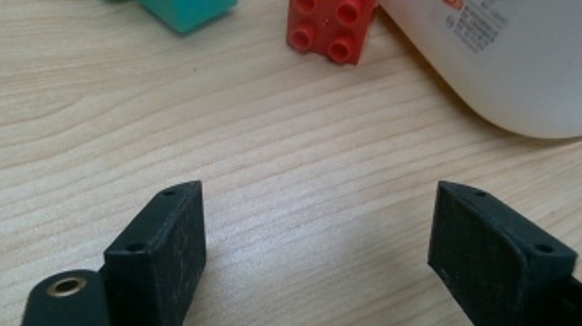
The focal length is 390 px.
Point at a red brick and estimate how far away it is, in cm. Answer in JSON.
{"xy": [334, 16], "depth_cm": 14.2}
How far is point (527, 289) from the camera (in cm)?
6.3
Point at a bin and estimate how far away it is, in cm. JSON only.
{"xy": [526, 46], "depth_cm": 10.8}
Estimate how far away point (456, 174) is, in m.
0.132
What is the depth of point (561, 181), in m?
0.133
